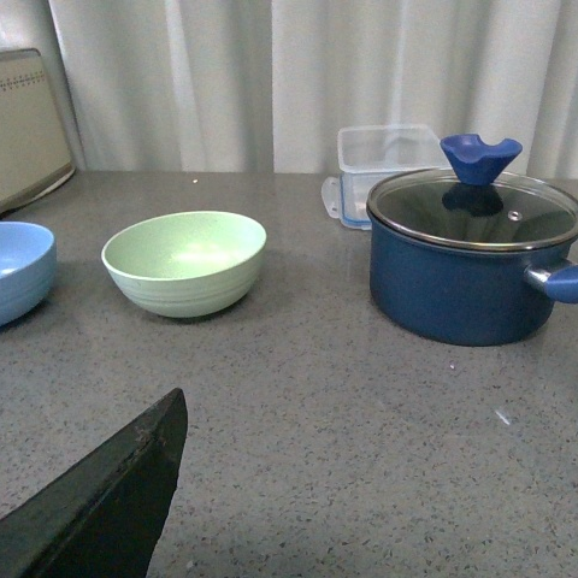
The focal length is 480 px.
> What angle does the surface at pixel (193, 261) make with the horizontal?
roughly 47°
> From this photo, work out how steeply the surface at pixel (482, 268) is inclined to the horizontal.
roughly 86°
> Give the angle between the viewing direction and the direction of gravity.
roughly 60°
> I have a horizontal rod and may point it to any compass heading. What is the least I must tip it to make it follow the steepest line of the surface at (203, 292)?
roughly 75°
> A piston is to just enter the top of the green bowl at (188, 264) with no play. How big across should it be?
roughly 12.7 cm
